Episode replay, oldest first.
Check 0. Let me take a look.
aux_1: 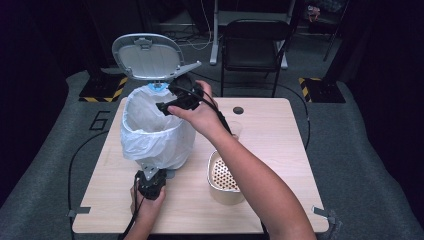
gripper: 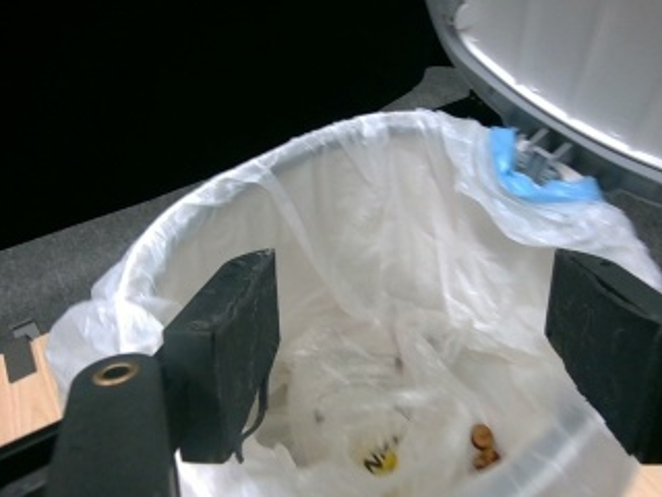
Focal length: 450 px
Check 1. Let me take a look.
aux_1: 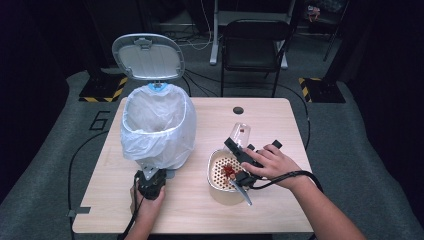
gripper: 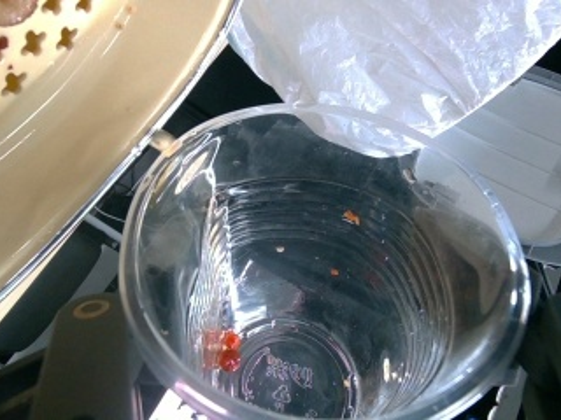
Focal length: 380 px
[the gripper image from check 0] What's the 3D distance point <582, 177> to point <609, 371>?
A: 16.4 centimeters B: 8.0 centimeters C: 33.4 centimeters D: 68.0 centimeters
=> A
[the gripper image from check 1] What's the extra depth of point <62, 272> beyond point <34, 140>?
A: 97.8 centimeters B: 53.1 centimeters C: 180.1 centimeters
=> A
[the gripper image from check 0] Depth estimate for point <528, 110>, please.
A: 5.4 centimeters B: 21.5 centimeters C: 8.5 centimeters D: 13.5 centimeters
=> B
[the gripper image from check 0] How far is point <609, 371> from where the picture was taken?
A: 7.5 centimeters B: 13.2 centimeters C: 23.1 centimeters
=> A
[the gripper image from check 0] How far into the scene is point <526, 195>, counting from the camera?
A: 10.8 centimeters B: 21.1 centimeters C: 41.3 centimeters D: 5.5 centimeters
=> B
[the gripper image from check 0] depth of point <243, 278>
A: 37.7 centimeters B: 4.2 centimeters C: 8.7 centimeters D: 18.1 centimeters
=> C
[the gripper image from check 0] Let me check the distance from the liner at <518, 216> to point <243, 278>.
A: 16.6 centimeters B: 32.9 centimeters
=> A
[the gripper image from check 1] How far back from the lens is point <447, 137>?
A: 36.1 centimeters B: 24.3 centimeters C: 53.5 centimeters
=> A
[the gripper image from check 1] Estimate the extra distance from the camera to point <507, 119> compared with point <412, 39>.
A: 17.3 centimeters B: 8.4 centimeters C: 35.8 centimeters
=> A
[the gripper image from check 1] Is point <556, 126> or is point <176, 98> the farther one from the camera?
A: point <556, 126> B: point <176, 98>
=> A
